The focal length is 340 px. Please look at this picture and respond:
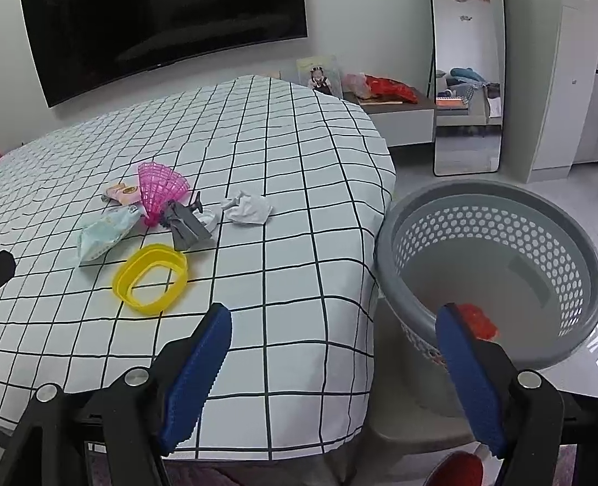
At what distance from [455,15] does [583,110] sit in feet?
2.851

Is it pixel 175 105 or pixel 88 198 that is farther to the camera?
pixel 175 105

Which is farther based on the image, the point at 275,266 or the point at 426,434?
the point at 426,434

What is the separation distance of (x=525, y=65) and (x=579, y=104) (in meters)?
0.374

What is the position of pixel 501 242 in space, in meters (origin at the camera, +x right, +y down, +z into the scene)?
(0.289, 0.001, 0.423)

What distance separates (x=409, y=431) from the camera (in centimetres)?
41.5

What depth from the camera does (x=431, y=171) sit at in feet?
5.520

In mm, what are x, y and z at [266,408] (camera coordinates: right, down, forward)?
(-23, 108, 201)

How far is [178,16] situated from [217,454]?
5.286 ft

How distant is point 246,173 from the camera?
16.75 inches

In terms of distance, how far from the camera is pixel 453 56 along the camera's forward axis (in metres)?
1.318

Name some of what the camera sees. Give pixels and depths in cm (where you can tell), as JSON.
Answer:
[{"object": "crumpled white tissue", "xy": [249, 206], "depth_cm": 33.6}, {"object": "low shelf", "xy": [397, 114], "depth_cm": 142.7}, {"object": "red scrap", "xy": [478, 318], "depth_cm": 46.2}, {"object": "grey perforated basket", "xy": [492, 279], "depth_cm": 45.5}, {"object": "yellow plastic ring", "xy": [151, 277]}]

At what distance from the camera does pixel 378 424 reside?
43.1cm

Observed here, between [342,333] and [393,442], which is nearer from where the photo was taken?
[342,333]

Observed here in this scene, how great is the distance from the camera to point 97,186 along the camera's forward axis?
1.547 feet

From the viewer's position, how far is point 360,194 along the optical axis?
0.360 meters

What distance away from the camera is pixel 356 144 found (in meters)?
0.448

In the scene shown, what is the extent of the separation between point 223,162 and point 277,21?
3.940 feet
